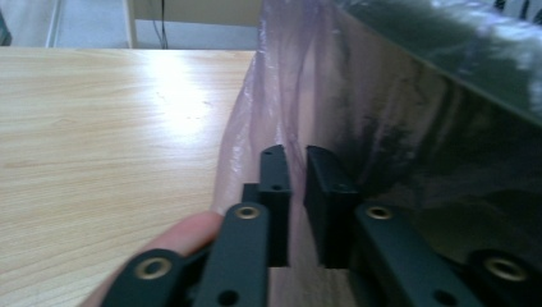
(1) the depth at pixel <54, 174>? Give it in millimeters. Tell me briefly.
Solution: 235mm from the camera.
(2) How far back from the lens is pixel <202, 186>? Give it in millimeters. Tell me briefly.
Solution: Its depth is about 260mm.
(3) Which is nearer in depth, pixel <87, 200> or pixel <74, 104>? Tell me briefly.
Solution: Should be pixel <87, 200>.
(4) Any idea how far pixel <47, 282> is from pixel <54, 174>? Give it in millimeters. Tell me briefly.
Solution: About 97mm.
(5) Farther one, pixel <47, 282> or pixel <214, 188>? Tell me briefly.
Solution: Pixel <214, 188> is further away.
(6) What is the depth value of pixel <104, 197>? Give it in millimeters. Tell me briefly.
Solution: It's roughly 229mm from the lens.
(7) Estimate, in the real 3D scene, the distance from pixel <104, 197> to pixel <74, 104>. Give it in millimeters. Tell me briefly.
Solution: 147mm
